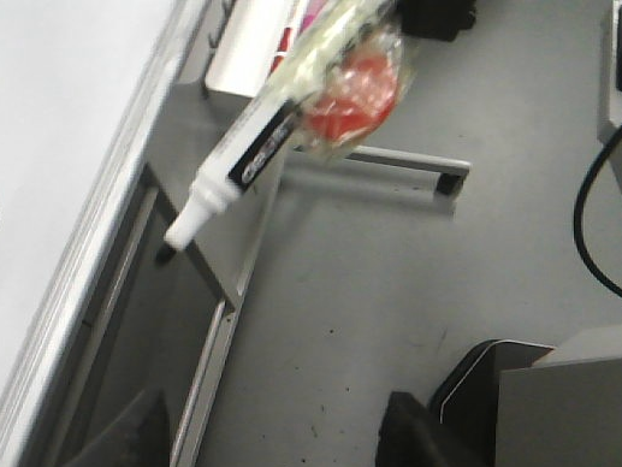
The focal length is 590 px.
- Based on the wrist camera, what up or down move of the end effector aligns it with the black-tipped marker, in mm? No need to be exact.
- 15 millimetres up.
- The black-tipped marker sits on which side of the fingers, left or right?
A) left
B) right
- A) left
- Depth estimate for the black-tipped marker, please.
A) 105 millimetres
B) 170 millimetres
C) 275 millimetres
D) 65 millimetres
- B) 170 millimetres
